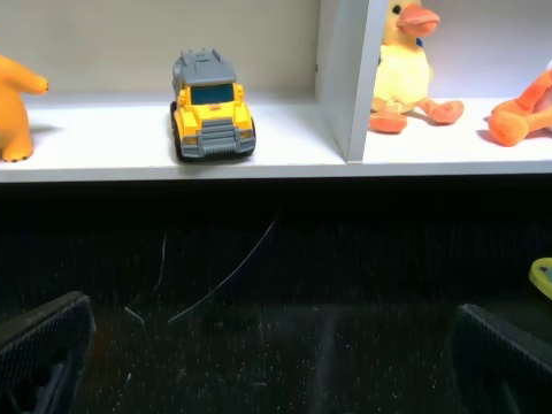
How far back from the lens is the surface at x=459, y=18 in inches? Use a full sentence.
The range from the camera to the surface at x=459, y=18 is 15.4 inches.
Measure the surface at x=258, y=298 to the surface at x=284, y=131, straight line. Answer in inches. Use a full sentence.
A string stretched from the surface at x=258, y=298 to the surface at x=284, y=131 would measure 6.1 inches.
Tell me how far it is between the surface at x=259, y=305 and the surface at x=25, y=283. Answer in inches. Use a full sentence.
The distance of the surface at x=259, y=305 from the surface at x=25, y=283 is about 7.9 inches.
Answer this for the image: the surface at x=259, y=305 closer to the camera than the surface at x=284, y=131? Write 1 for yes and 0 for no.
1
How far away from the viewer does the surface at x=429, y=23 sit in inches? Use a full sentence.
The surface at x=429, y=23 sits 12.8 inches from the camera.
Which has the larger depth value, the surface at x=41, y=317 or the surface at x=25, y=283? Use a full sentence.
Of the surface at x=41, y=317 and the surface at x=25, y=283, the one farther from the camera is the surface at x=25, y=283.
